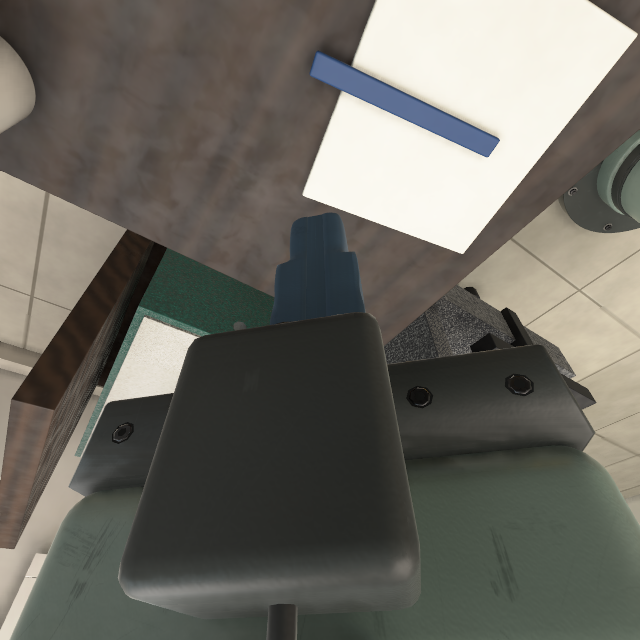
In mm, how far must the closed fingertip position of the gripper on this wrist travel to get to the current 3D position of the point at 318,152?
226

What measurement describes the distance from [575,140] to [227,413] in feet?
1.410

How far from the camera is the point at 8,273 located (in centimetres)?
135.4

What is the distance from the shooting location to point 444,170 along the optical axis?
14.03 inches

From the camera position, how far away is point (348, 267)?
0.380 feet

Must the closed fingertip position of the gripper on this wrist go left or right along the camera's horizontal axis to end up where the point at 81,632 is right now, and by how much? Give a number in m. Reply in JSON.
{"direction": "left", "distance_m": 0.035}

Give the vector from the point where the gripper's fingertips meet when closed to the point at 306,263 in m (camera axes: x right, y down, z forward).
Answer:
(-0.005, 0.013, -0.033)

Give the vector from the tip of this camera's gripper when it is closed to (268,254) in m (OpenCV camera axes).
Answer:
(-0.061, -0.045, 0.274)

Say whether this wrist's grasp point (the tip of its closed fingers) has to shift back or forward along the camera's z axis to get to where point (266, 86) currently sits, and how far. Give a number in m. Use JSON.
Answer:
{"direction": "forward", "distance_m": 0.155}

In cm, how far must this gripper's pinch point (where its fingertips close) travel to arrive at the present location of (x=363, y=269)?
29.8

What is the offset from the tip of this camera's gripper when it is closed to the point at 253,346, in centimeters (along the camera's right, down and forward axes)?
(-1.1, 3.6, -9.9)

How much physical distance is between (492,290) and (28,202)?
1655 millimetres

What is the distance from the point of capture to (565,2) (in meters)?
0.270

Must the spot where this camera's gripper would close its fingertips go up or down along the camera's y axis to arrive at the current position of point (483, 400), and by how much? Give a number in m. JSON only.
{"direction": "down", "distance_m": 0.047}

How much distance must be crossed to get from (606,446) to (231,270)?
295.8 cm

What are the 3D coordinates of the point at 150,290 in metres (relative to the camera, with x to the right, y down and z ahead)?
(-0.407, -0.071, 0.878)

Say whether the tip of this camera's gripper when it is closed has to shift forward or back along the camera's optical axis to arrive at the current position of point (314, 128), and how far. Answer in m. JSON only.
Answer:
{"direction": "forward", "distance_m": 0.178}

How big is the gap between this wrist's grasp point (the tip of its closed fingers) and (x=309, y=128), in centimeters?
22.9

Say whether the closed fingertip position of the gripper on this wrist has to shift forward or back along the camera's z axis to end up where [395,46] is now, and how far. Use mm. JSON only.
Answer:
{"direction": "forward", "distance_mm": 132}

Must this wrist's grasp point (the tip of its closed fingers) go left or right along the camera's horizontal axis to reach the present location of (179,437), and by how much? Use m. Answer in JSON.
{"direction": "left", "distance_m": 0.019}
